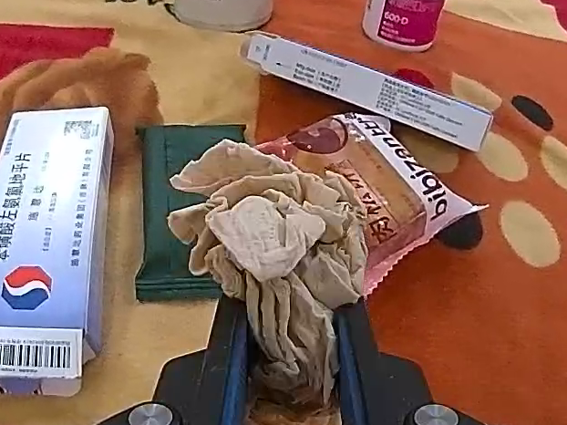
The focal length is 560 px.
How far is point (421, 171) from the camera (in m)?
0.23
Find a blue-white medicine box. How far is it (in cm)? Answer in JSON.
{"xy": [43, 241], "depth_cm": 19.0}
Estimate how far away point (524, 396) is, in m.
0.19
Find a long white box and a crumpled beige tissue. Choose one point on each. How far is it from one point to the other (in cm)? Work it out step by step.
Long white box: at (371, 86), depth ≈ 26.2 cm
Crumpled beige tissue: at (271, 241), depth ≈ 11.0 cm
Offset across the image ≈ 7.0 cm
Depth offset = 26.2 − 11.0 = 15.2 cm
Straight-line distance = √(offset across the image² + depth offset²) = √(7.0² + 15.2²) = 16.7 cm
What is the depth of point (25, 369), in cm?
15.6
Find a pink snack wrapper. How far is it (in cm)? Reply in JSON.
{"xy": [380, 177], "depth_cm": 22.1}
